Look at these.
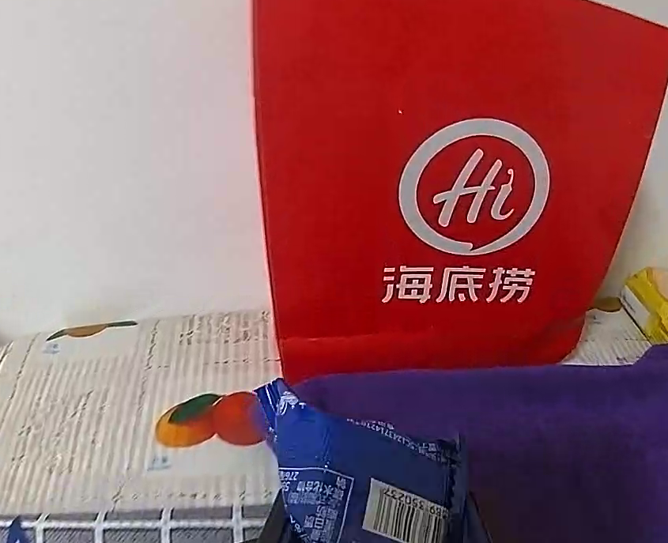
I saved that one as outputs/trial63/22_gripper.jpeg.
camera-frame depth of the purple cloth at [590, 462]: 26.7cm.
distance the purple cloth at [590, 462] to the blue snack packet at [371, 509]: 24.8cm.
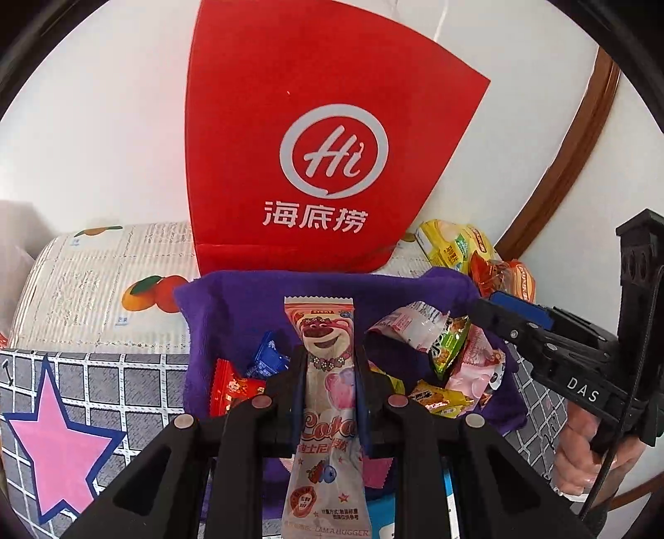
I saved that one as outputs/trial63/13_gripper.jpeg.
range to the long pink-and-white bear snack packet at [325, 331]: 11.5cm.
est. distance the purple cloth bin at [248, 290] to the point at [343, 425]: 16.9cm.
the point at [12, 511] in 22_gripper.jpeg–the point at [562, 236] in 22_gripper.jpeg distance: 38.9cm.
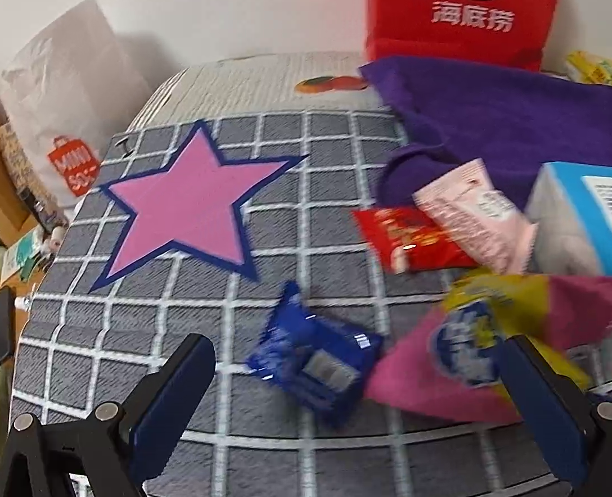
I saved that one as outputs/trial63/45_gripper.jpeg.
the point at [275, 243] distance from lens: 22.2cm.
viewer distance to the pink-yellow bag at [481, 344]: 11.6cm.
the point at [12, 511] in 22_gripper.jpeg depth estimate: 23.5cm.
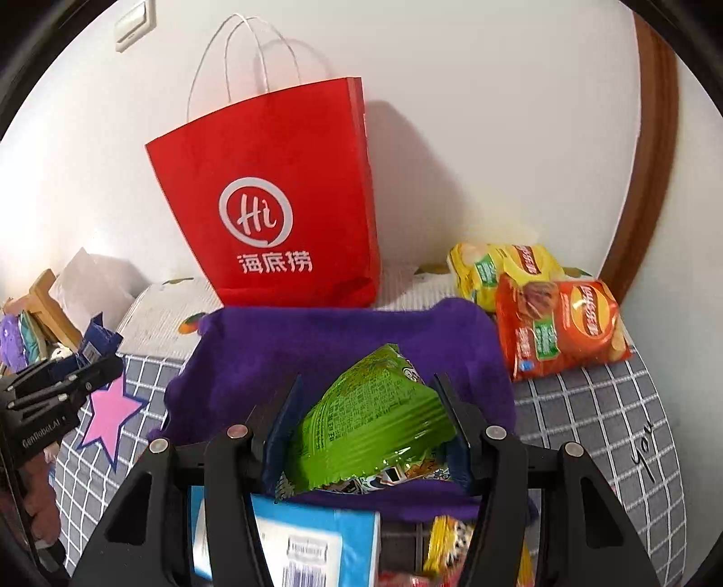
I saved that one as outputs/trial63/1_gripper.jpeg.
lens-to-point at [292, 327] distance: 31.7cm.
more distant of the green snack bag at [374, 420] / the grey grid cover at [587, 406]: The grey grid cover.
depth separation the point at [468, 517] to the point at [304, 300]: 18.8cm.
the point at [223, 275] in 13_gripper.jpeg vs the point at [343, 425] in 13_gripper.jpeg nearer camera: The point at [343, 425] in 13_gripper.jpeg.
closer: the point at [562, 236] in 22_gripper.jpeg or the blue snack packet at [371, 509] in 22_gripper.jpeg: The blue snack packet at [371, 509] in 22_gripper.jpeg.
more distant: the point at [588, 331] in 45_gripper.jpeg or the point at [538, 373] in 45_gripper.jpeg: The point at [588, 331] in 45_gripper.jpeg.
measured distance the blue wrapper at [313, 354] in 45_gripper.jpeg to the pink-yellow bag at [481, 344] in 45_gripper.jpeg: 7.7cm.
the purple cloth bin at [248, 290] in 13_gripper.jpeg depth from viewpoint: 22.6cm.
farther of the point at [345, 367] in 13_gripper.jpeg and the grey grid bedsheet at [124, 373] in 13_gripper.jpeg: The grey grid bedsheet at [124, 373] in 13_gripper.jpeg.
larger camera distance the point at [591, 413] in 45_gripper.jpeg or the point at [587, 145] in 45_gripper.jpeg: The point at [587, 145] in 45_gripper.jpeg.
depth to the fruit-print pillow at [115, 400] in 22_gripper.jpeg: 32.6cm.
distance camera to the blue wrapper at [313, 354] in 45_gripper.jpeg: 15.7cm.
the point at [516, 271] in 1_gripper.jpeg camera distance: 31.1cm.
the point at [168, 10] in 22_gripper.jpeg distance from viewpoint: 28.4cm.
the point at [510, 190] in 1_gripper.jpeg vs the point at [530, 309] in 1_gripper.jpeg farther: The point at [510, 190] in 1_gripper.jpeg.
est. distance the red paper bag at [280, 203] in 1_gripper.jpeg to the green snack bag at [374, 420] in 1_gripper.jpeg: 23.1cm.
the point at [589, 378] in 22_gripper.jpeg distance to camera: 29.9cm.
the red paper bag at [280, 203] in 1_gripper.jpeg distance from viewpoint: 24.5cm.
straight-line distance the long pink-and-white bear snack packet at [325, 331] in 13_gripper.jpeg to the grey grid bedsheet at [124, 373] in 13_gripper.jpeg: 19.2cm.
